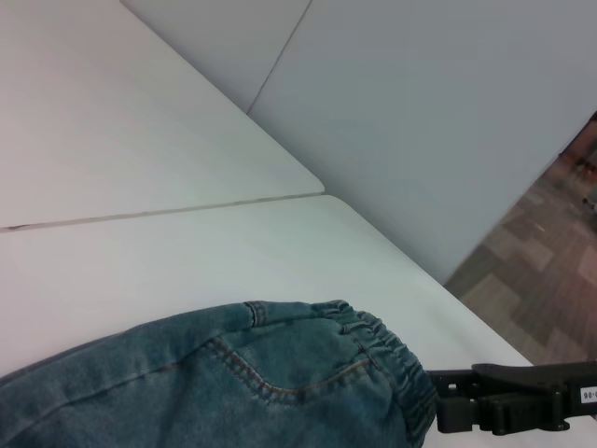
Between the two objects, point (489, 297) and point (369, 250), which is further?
point (489, 297)

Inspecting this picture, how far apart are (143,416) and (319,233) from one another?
1.166ft

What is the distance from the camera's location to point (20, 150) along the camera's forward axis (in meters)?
0.454

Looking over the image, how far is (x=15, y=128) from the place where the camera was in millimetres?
474

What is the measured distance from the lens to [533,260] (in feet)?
11.049

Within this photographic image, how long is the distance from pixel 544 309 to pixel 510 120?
7.922 feet

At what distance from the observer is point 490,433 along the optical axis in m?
0.488

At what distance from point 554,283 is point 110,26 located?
9.956ft

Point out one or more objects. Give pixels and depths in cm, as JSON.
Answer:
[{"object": "waist", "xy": [393, 358], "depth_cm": 38.1}, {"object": "tiled floor", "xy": [550, 253], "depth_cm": 369.5}]

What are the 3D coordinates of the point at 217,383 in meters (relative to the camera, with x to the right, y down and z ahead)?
(-0.044, 0.092, 0.335)

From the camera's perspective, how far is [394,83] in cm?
72.6

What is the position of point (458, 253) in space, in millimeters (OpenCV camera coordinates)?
(210, 34, 721)

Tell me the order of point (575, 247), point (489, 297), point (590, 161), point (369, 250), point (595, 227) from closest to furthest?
point (369, 250), point (489, 297), point (575, 247), point (595, 227), point (590, 161)

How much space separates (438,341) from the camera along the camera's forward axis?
1.889ft

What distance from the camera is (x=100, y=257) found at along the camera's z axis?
400mm

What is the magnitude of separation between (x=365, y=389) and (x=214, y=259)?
177 mm

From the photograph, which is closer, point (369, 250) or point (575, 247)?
point (369, 250)

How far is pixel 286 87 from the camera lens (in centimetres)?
80.6
